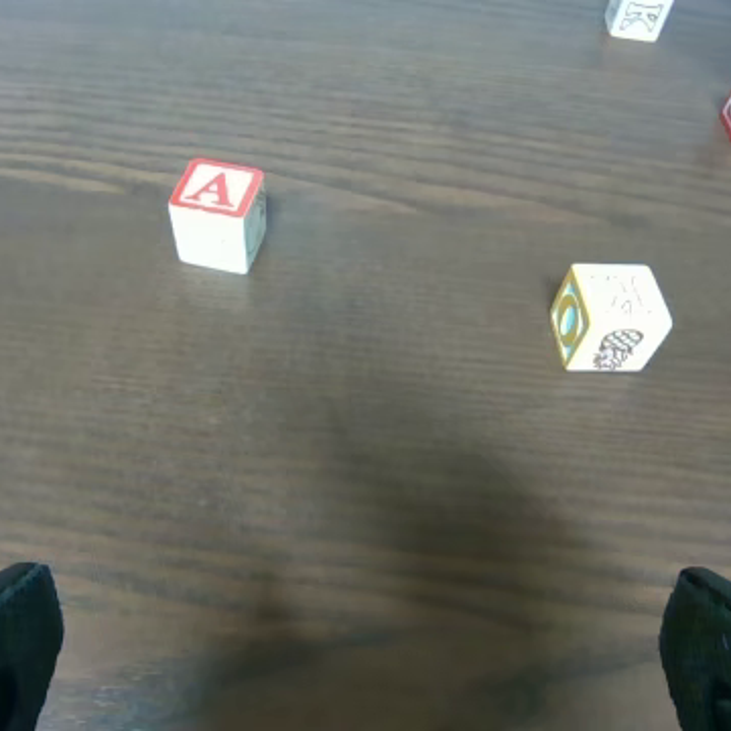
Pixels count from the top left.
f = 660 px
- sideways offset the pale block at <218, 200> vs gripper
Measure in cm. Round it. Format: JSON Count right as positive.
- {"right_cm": -5}
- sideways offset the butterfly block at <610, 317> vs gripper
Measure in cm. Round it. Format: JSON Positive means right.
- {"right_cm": 9}
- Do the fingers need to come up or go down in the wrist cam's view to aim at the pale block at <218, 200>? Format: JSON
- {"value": "up"}
